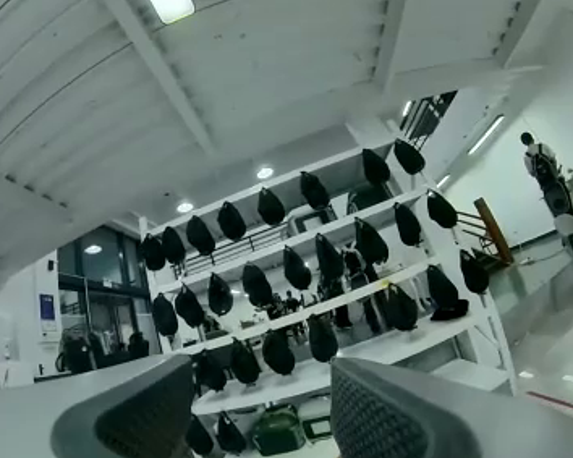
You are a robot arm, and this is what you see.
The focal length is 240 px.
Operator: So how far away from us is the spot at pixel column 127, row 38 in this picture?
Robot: About 1.17 m from the camera.
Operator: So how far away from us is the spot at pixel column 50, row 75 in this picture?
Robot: About 1.06 m from the camera.
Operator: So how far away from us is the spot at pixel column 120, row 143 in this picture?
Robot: About 1.91 m from the camera.
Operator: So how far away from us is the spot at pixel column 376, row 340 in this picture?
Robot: About 1.65 m from the camera.
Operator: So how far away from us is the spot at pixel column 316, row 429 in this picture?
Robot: About 1.30 m from the camera.
